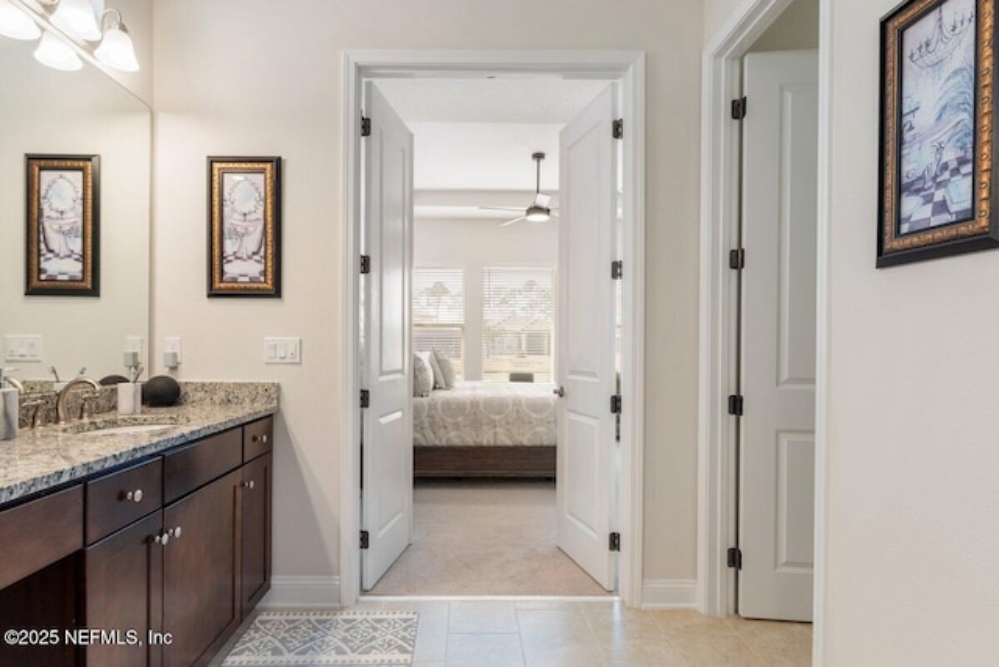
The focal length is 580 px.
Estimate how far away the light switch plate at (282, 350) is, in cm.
258.6
